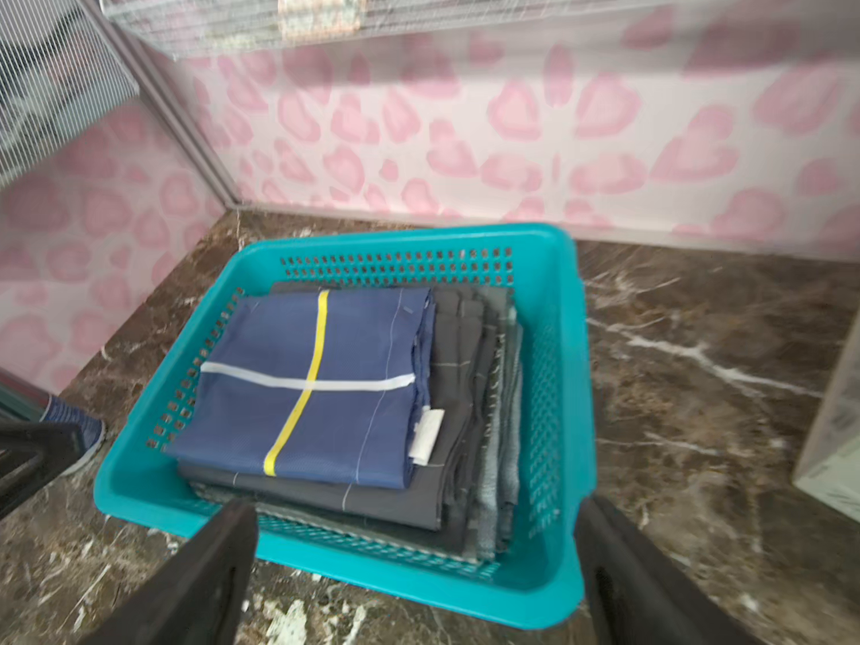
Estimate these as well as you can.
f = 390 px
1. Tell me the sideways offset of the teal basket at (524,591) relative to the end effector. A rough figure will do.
Right 5 centimeters
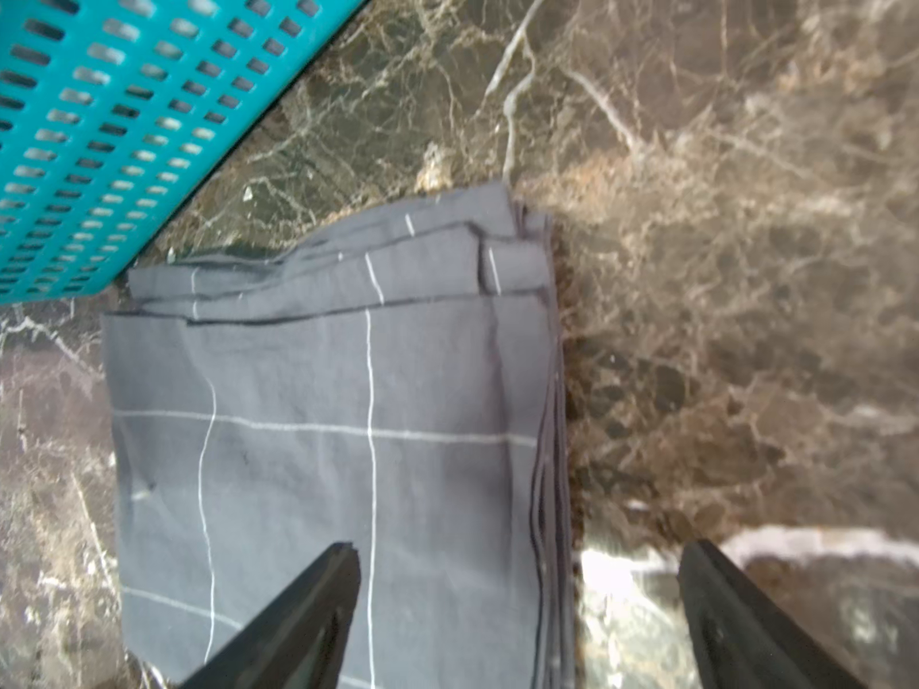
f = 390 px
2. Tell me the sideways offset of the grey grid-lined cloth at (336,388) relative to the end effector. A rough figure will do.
Left 7 centimeters
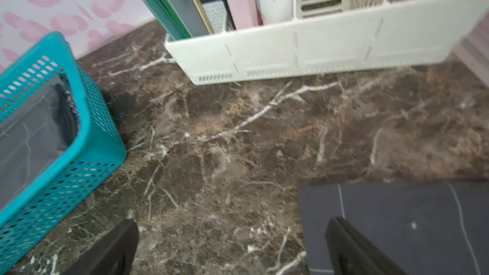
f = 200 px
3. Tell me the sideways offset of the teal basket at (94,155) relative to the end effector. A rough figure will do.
Left 18 centimeters
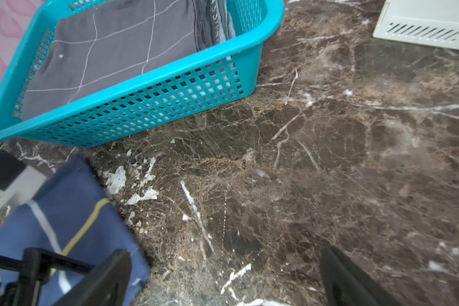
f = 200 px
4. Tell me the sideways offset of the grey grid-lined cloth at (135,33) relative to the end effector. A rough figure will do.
Left 12 centimeters
